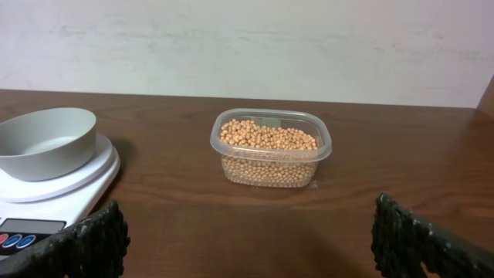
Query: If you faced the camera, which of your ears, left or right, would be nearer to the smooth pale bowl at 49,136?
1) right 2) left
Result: 1) right
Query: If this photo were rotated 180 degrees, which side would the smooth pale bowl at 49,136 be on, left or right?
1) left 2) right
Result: 2) right
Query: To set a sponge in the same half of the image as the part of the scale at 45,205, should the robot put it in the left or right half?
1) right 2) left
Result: 2) left
